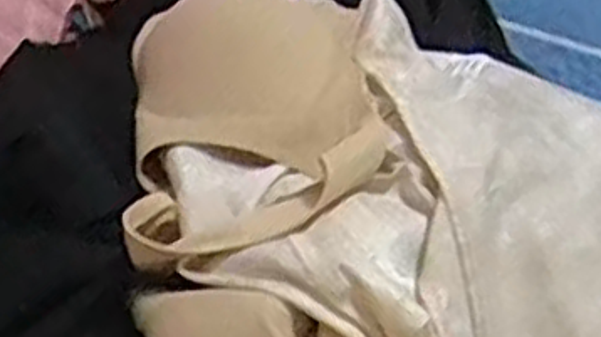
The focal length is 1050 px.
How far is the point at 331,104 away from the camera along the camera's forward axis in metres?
0.57

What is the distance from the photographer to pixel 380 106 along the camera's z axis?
1.844ft

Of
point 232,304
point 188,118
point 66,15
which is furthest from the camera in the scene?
point 66,15

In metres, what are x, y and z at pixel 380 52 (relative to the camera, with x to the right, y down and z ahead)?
(0.044, -0.064, 0.591)

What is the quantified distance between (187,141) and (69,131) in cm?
8.8

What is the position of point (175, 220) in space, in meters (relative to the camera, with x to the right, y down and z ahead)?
(-0.064, 0.027, 0.536)

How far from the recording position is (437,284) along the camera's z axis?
1.646ft

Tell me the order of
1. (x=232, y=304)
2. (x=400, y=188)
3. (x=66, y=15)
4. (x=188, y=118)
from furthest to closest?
(x=66, y=15) > (x=188, y=118) > (x=400, y=188) > (x=232, y=304)

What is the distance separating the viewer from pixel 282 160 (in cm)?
56.0

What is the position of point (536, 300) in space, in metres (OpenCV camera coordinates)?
(0.114, 0.064, 0.516)

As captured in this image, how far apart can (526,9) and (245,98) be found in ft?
0.95

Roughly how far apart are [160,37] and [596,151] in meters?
0.27

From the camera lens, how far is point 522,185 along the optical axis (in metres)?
0.54

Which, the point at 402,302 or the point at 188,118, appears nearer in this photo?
the point at 402,302

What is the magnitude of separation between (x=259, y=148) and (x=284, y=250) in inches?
3.93

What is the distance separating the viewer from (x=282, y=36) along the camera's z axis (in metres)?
0.62

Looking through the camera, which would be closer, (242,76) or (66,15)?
(242,76)

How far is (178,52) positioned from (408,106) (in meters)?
0.16

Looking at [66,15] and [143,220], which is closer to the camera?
[143,220]

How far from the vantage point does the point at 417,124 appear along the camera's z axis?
1.773 feet

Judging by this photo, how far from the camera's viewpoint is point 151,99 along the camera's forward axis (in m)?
0.62

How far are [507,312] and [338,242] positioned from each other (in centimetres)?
9.7

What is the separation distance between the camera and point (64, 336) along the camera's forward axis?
1.778ft
